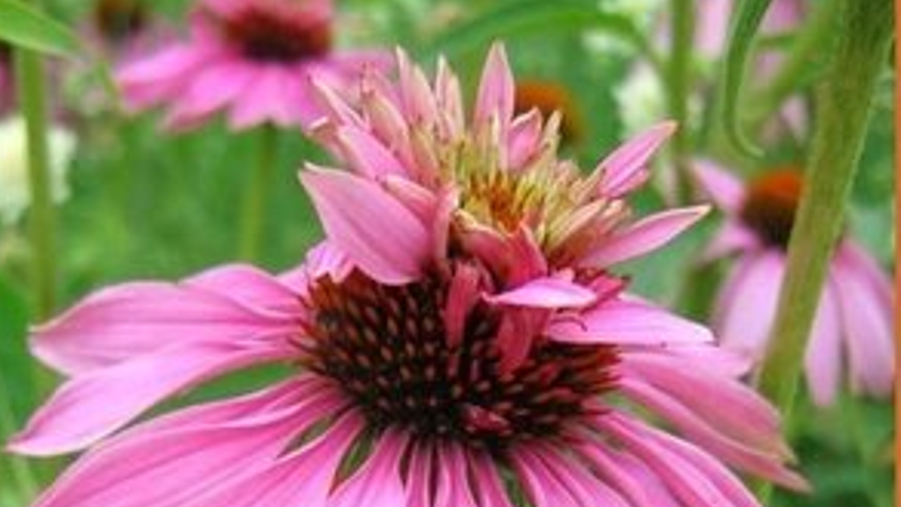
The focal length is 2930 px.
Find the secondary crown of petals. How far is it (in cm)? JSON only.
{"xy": [472, 182], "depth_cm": 38.3}
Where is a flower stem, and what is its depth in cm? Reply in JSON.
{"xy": [259, 192], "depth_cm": 55.8}
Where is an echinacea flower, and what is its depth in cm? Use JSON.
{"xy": [428, 465], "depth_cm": 38.4}
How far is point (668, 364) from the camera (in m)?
0.388
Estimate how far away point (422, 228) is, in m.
0.368
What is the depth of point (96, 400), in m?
0.389
